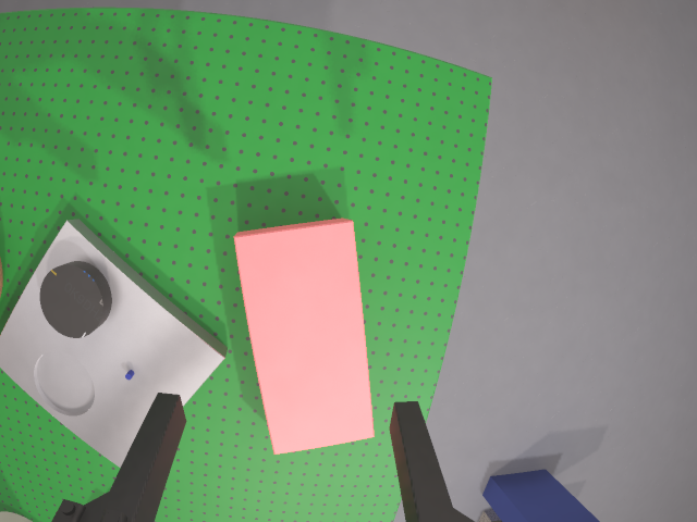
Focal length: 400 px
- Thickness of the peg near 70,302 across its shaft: 4.5 cm
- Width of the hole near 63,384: 5.0 cm
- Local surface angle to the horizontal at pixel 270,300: 0 degrees
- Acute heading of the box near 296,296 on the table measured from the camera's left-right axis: 84 degrees
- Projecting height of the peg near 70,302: 1.5 cm
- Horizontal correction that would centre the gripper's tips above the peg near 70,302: 12.8 cm
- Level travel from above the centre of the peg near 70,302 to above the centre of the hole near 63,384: 6.8 cm
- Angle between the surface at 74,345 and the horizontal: 0 degrees
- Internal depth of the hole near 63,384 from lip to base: 0.5 cm
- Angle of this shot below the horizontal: 76 degrees
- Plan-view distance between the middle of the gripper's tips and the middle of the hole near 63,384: 15.7 cm
